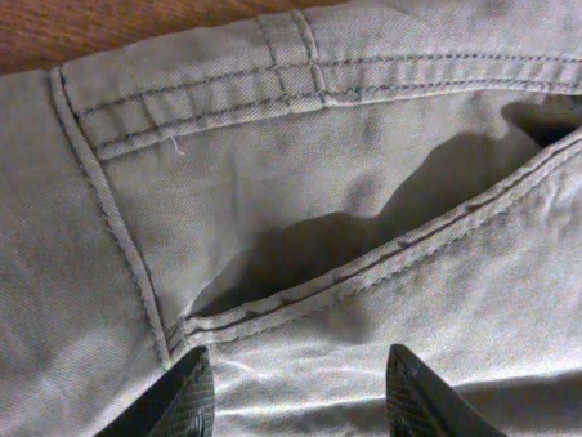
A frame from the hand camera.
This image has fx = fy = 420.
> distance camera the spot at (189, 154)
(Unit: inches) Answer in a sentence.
The depth of the spot at (189, 154) is 3.8 inches.
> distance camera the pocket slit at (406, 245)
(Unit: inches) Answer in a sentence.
The depth of the pocket slit at (406, 245) is 4.1 inches.
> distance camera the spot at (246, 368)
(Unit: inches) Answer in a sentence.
The depth of the spot at (246, 368) is 4.5 inches.
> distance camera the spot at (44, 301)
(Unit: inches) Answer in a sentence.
The depth of the spot at (44, 301) is 3.6 inches.
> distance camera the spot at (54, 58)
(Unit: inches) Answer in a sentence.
The depth of the spot at (54, 58) is 3.7 inches.
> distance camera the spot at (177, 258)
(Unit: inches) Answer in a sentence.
The depth of the spot at (177, 258) is 4.0 inches.
